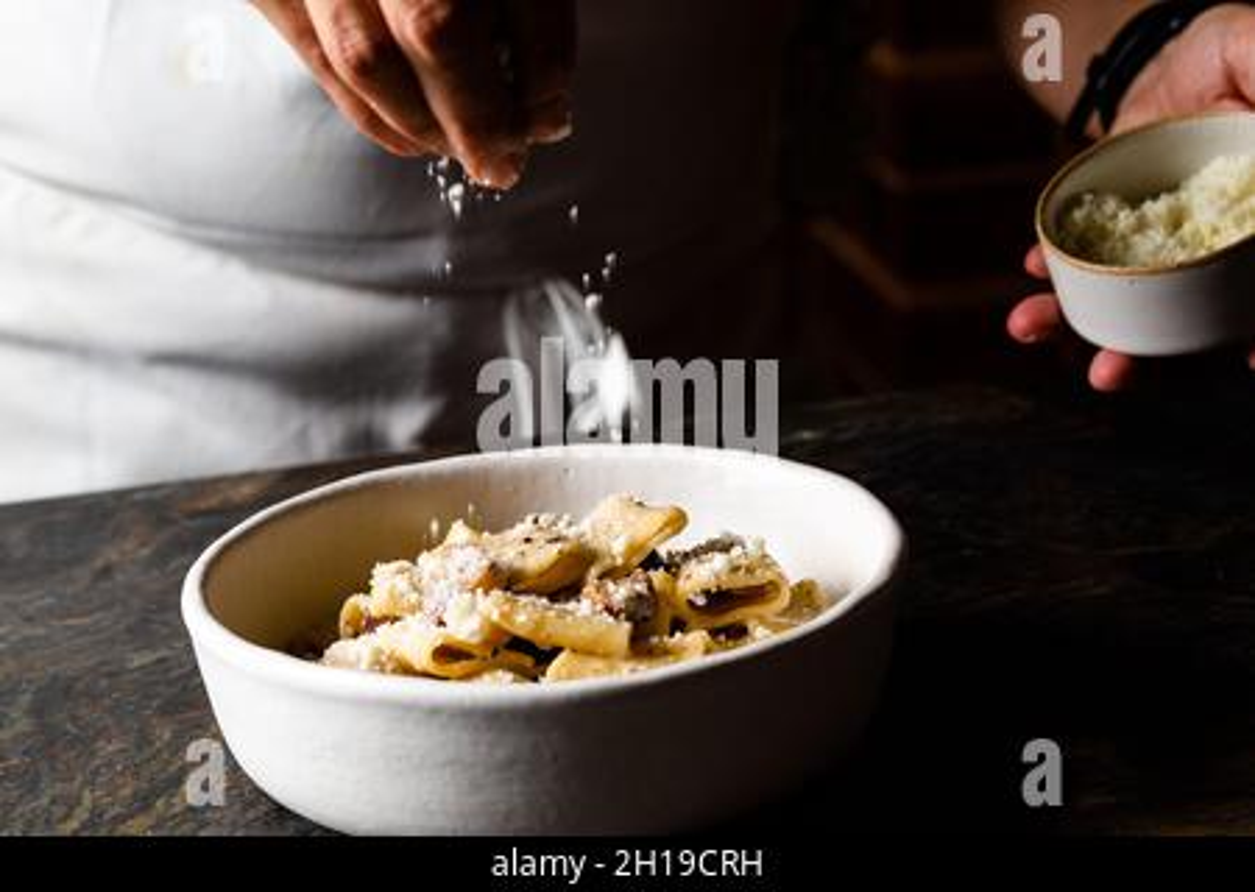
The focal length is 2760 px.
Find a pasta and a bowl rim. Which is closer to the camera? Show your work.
Pasta: pixel (570, 597), depth: about 83.0 cm
Bowl rim: pixel (500, 695), depth: about 73.1 cm
Comparison: 73.1 < 83.0
Answer: bowl rim
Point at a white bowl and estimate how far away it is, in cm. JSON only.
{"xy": [539, 726], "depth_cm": 73.4}
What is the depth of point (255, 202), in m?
1.170
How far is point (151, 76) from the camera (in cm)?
115.0
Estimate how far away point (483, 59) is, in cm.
79.5
